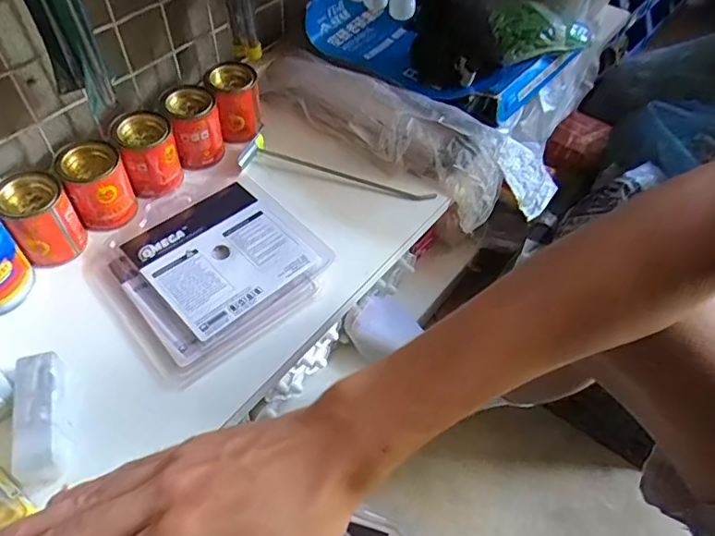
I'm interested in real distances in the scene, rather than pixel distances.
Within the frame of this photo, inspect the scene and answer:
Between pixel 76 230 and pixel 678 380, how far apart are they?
0.49 meters

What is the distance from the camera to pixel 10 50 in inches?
18.17

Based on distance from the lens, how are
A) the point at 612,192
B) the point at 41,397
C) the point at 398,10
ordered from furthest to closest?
the point at 612,192, the point at 398,10, the point at 41,397

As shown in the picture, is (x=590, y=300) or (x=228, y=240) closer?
(x=590, y=300)

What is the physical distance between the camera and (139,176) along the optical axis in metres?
0.52

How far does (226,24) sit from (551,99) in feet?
1.32

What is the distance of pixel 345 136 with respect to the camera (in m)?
0.60

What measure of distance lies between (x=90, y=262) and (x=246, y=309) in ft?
0.49

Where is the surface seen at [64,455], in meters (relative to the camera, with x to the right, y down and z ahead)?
(-0.215, 0.137, 0.391)

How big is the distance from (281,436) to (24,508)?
0.693 ft

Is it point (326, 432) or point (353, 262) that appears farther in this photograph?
point (353, 262)

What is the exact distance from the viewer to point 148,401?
424mm

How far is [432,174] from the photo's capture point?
57.4cm

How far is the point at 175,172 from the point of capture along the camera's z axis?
1.764 feet

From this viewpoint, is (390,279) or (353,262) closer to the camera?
(353,262)

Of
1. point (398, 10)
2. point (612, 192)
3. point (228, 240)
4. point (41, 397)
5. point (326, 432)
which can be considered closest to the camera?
point (326, 432)

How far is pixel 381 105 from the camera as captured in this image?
1.860ft

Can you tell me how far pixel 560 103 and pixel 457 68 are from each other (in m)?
0.17

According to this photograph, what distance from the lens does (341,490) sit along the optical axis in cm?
24.9

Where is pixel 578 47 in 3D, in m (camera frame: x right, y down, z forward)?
(0.276, -0.274, 0.665)

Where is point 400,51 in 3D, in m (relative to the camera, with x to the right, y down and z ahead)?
(0.050, -0.252, 0.621)

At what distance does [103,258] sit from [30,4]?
0.682 ft

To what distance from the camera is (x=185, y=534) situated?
222mm
